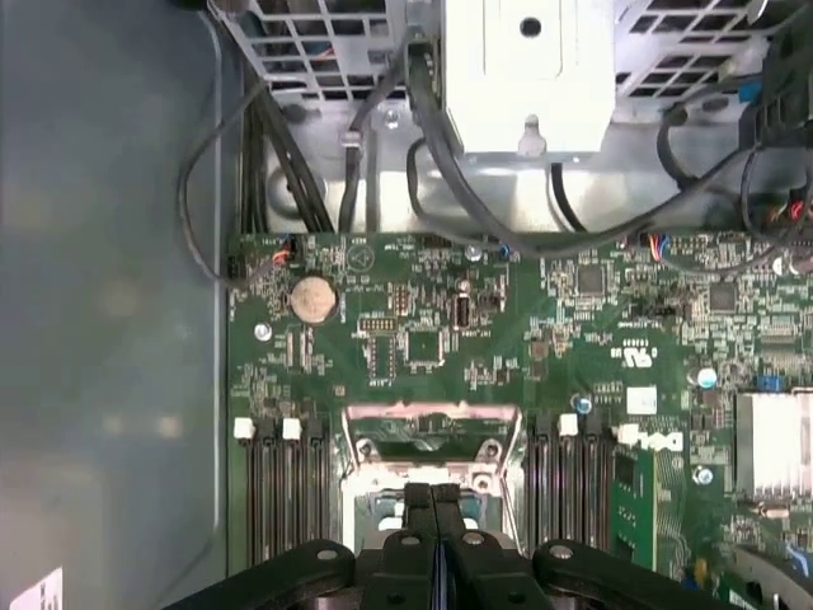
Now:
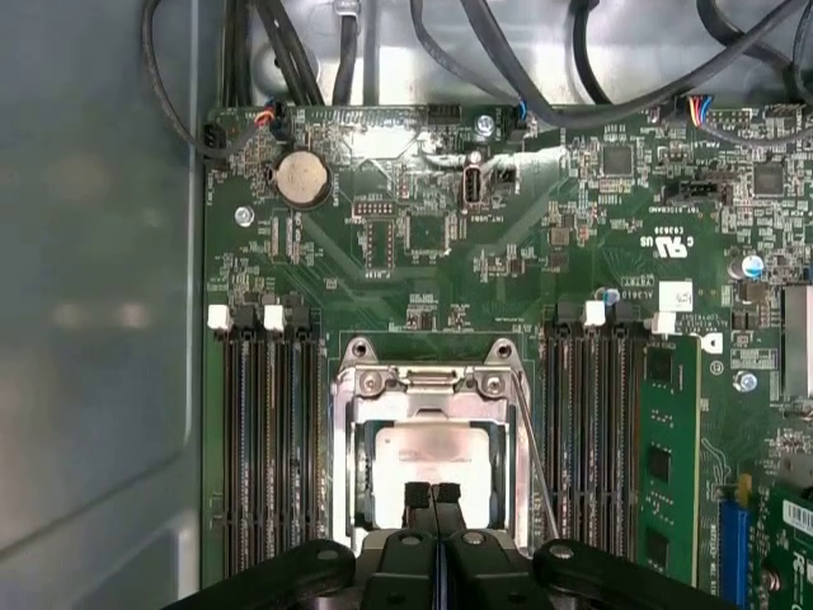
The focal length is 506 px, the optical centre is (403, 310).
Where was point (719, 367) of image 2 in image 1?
[680, 463]
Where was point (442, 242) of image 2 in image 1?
[437, 354]
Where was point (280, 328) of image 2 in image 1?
[296, 438]
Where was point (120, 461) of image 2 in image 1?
[165, 570]
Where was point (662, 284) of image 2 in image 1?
[630, 389]
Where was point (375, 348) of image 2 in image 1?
[379, 448]
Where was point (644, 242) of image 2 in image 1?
[614, 353]
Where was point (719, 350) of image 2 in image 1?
[680, 447]
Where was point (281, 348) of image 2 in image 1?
[297, 453]
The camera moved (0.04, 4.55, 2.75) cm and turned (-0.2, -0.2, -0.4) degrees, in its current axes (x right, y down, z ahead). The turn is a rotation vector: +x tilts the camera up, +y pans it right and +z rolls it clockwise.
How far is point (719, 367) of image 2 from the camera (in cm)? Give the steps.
Same point in image 1: (680, 463)
Lens distortion: small
Corrected for the turn = (680, 463) rotated by (0.2, 0.2, 0.4) degrees = (681, 463)
Disparity in y = 463 − 367 = 96 px
Pixels from centre = 463 − 310 = 153 px
Depth = (focal length × move down − pixels from centre × move ahead) ÷ disparity = (506 × 4.55 − 153 × 2.75) ÷ 96 = (2302.3 − 420.75) ÷ 96 = 1881.55 ÷ 96 = 19.6 cm
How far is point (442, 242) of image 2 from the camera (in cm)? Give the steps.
Same point in image 1: (437, 354)
Lens distortion: small
Corrected for the turn = (437, 354) rotated by (0.2, 0.2, 0.4) degrees = (438, 352)
Disparity in y = 352 − 242 = 110 px
Pixels from centre = 352 − 310 = 42 px
Depth = (focal length × move down − pixels from centre × move ahead) ÷ disparity = (506 × 4.55 − 42 × 2.75) ÷ 110 = (2302.3 − 115.5) ÷ 110 = 2186.8 ÷ 110 = 19.9 cm
